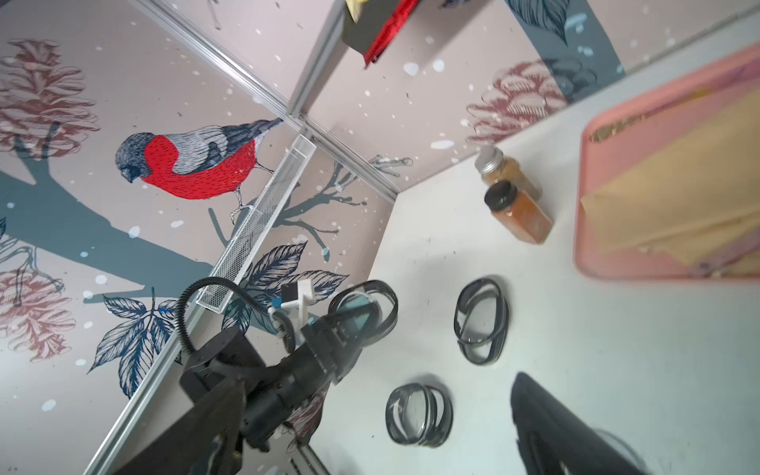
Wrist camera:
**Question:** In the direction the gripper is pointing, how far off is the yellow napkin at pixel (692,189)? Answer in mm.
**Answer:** 214 mm.

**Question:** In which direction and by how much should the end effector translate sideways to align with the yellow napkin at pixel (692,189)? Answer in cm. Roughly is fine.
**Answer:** It comes to 33 cm right.

